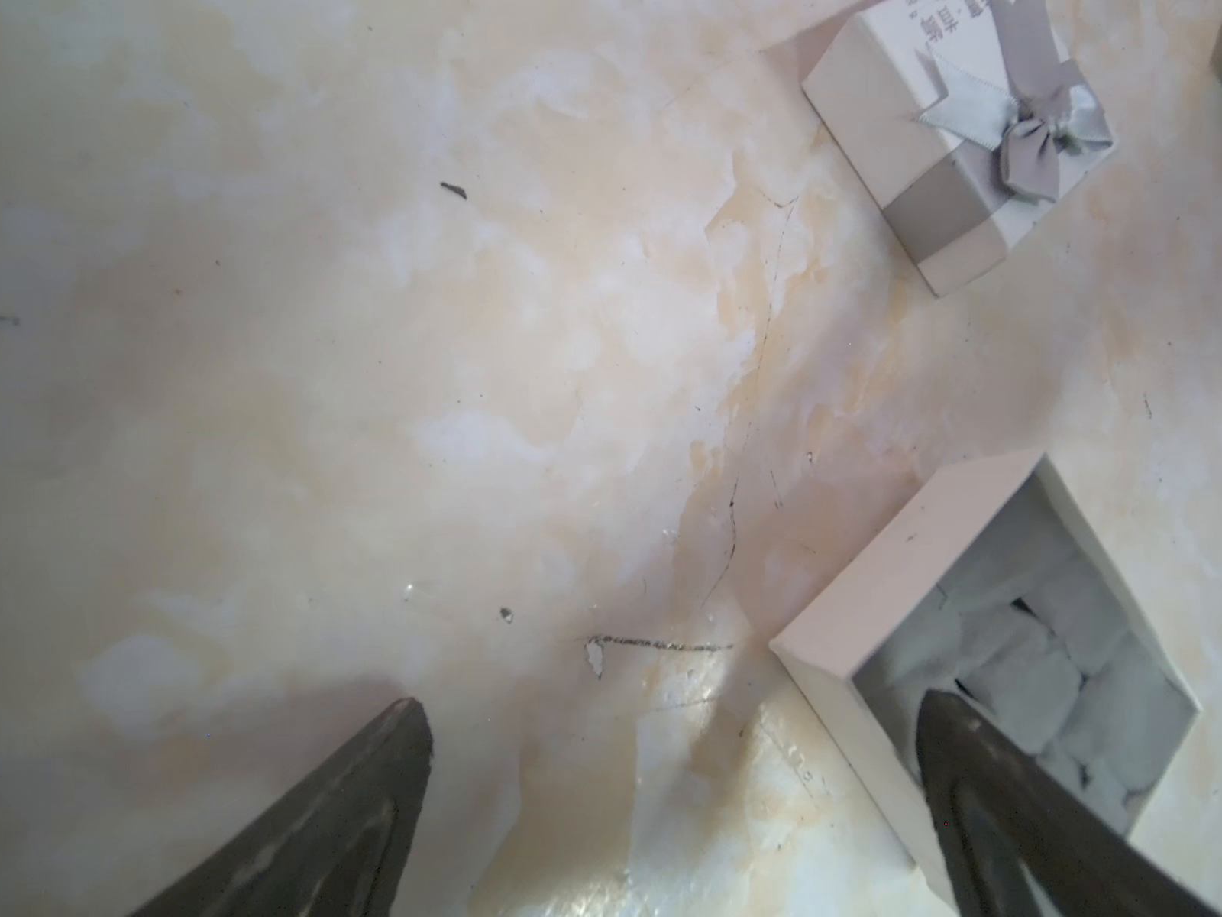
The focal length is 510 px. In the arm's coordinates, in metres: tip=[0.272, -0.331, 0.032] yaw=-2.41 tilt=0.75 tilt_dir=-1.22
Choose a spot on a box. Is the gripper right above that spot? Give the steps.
Box: at (899, 52)
Going straight down, the gripper lands at: (640, 700)
Gap right in the image ≈ 0.064 m
Gap up in the image ≈ 0.154 m
Image right, in the arm's axes = (cos(yaw), sin(yaw)) = (cos(-2.41), sin(-2.41)) = (-0.744, -0.668)
Image up, in the arm's axes = (-sin(yaw), cos(yaw)) = (0.668, -0.744)
Move = gap right × image right + gap up × image up = 0.064 × (-0.744, -0.668) + 0.154 × (0.668, -0.744) = (0.055, -0.157) m
Goal = tip + move = (0.272, -0.331) + (0.055, -0.157) = (0.327, -0.488) m
Distance to move = √(0.055² + (-0.157)²) = 0.166 m
Lined up (within 0.02 m)? 0.166 ≥ 0.02, so no
